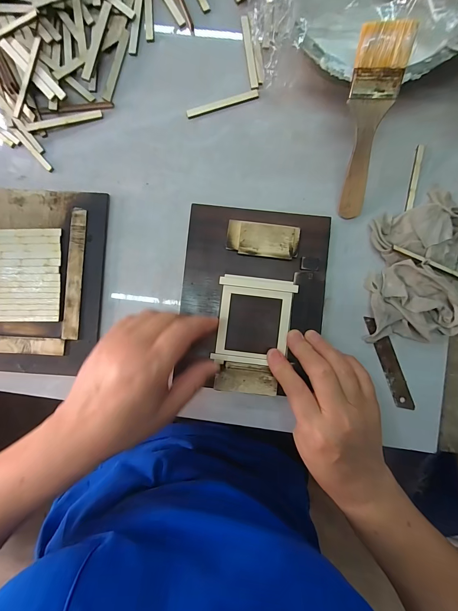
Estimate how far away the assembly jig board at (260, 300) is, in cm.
29.8
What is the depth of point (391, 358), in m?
0.297
